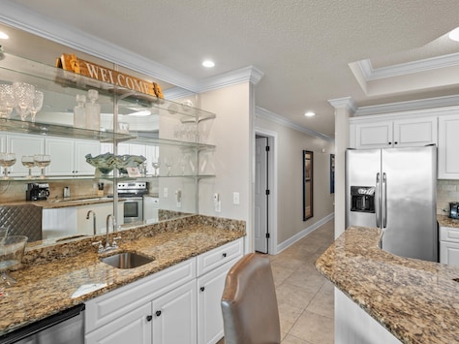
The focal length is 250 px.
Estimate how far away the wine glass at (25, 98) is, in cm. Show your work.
Endpoints: (20, 82), (24, 120)
Actual size ≈ 23.6 cm
Size in pixels = √((24 − 20)² + (120 − 82)²) = 38 px
Depth = focal length × actual size ÷ size in pixels = 250 × 23.6 ÷ 38 = 155.3 cm
